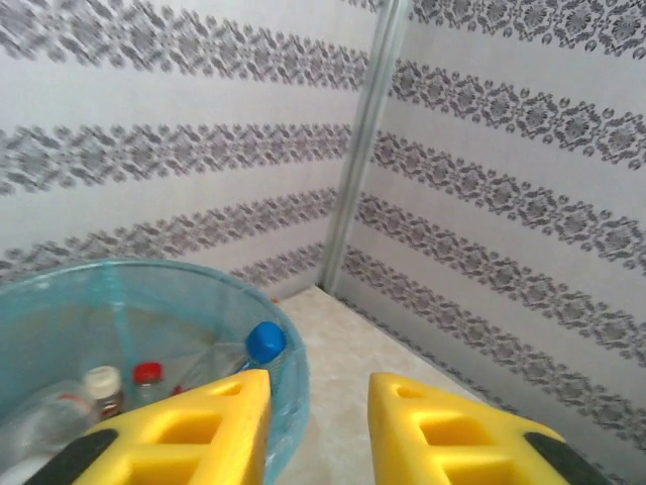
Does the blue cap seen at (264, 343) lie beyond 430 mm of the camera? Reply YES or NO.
NO.
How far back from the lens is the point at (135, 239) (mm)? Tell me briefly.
In camera coordinates, the point at (135, 239) has a depth of 552 mm.
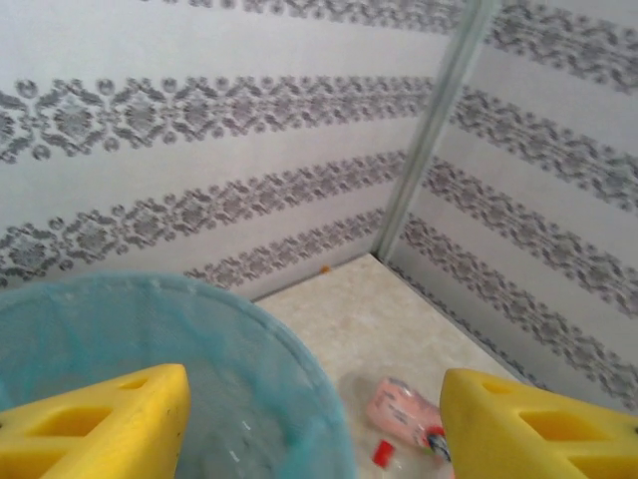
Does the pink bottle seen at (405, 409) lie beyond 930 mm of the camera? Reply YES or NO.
NO.
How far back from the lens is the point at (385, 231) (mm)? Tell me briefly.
In camera coordinates, the point at (385, 231) has a depth of 867 mm.
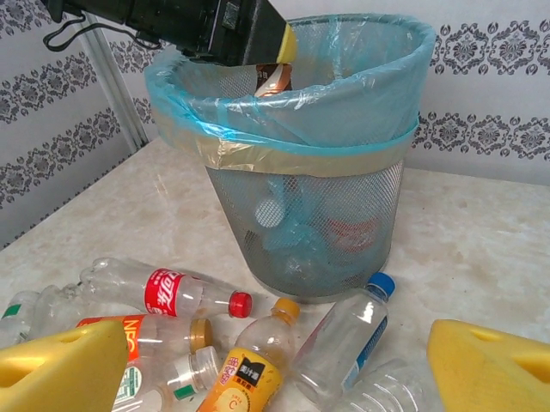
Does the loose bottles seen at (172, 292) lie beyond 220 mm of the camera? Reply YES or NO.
YES.
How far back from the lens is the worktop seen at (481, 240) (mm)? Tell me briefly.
In camera coordinates, the worktop seen at (481, 240) has a depth of 472 mm.
